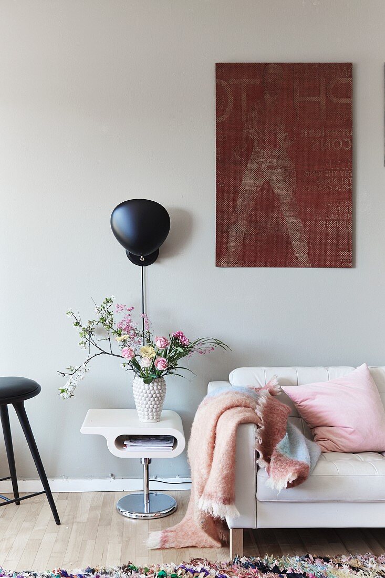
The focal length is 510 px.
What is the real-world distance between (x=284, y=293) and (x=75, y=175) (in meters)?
1.35

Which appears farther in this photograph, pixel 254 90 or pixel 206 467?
pixel 254 90

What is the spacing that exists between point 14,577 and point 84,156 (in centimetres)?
205

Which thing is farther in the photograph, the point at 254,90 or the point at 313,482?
the point at 254,90

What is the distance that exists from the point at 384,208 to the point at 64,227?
71.4 inches

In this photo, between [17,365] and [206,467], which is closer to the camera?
[206,467]

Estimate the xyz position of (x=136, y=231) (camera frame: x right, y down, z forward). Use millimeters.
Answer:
(-287, -297, 2639)

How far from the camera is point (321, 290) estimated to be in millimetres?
2910

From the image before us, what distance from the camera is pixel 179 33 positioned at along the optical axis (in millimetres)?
2850

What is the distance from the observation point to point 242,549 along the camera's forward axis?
7.22 ft

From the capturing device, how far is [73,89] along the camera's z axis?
112 inches

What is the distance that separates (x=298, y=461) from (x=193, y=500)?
0.55m

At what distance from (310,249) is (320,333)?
0.48m

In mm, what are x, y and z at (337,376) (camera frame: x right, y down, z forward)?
(767, 461, 2693)

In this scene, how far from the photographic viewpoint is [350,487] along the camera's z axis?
83.7 inches

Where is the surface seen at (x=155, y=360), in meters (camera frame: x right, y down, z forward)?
(-0.18, 0.35, 2.53)

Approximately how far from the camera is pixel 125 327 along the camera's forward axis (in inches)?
106

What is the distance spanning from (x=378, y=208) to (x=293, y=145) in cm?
61

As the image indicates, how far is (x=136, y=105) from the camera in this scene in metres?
2.86

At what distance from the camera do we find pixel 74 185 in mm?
2855

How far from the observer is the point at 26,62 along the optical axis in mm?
2830
